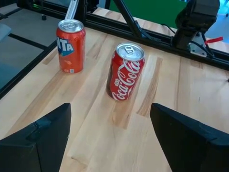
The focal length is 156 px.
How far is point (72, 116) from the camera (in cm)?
32.8
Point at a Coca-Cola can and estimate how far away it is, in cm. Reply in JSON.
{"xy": [126, 72], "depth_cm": 29.2}
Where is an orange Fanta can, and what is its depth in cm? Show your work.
Pixel: (69, 46)
Endpoints: (70, 19), (70, 72)
Span in pixels = 72 − 19 = 53 px
True span ≈ 12.5 cm
Depth = focal length × true span / span in pixels = 156 × 12.5 / 53 = 36.8 cm
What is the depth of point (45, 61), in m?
0.43
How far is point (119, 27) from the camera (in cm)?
57.7
